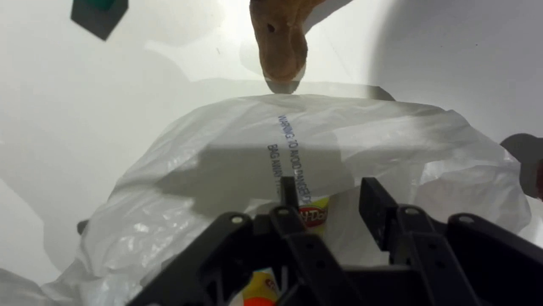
Which object has the greater depth, pixel [189, 200] or pixel [449, 41]?
Answer: pixel [449, 41]
the depth at pixel [445, 70]?
Answer: 277mm
How far away does pixel [87, 159] sit from the point where this was shot?
Answer: 306mm
Along the viewing direction, how far away is pixel [264, 86]?
Answer: 284mm
What's the range from the camera to pixel [70, 146]?
Answer: 303mm
What is the depth value of pixel [342, 97]?
Answer: 279mm
